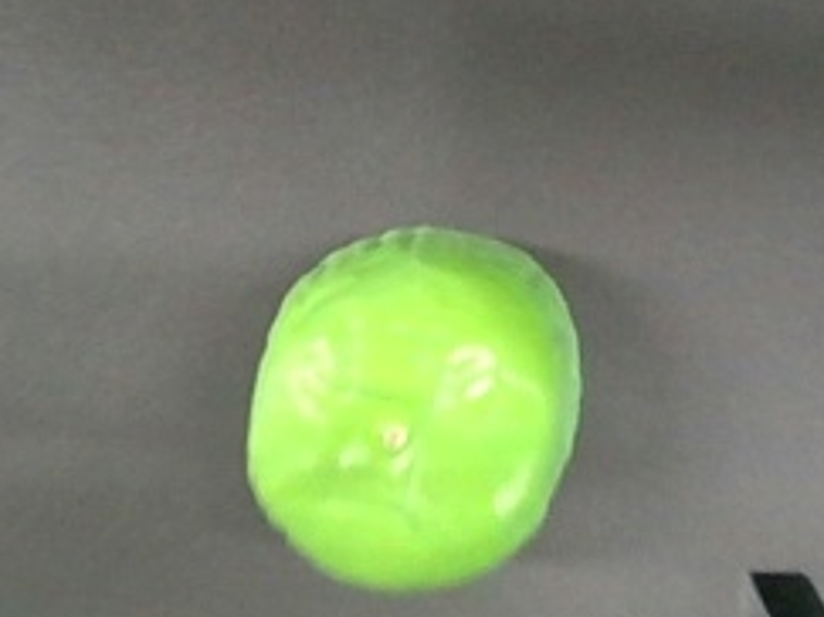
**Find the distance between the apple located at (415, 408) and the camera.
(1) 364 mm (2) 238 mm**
(2) 238 mm

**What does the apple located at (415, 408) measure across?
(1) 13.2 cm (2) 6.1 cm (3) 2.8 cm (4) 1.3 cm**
(2) 6.1 cm

